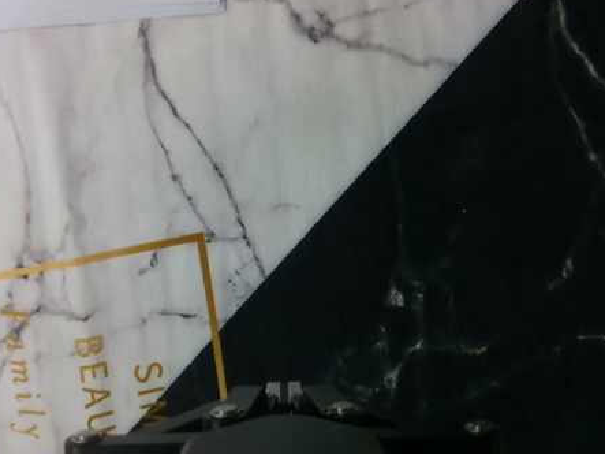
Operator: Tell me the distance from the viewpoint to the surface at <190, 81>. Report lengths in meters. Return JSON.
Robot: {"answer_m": 0.404}
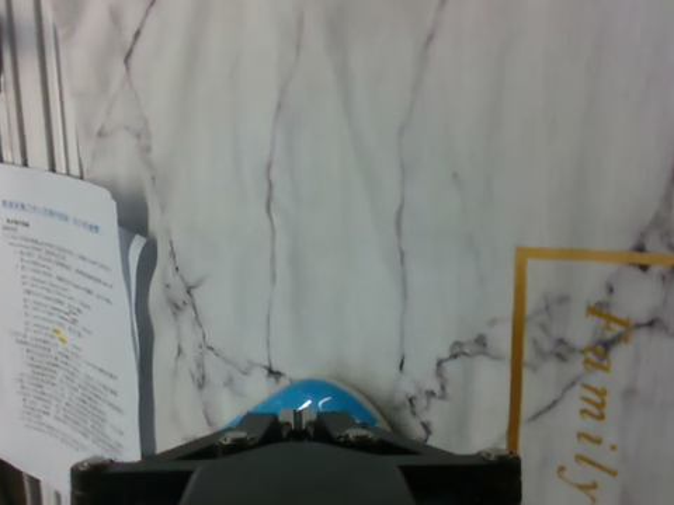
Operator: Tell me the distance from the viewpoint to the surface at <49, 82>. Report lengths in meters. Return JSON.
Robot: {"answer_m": 0.468}
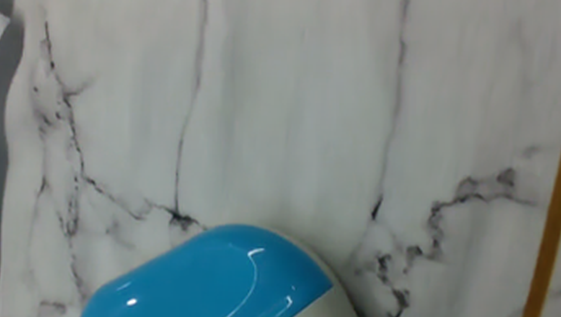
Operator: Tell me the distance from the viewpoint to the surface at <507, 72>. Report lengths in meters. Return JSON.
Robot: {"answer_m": 0.253}
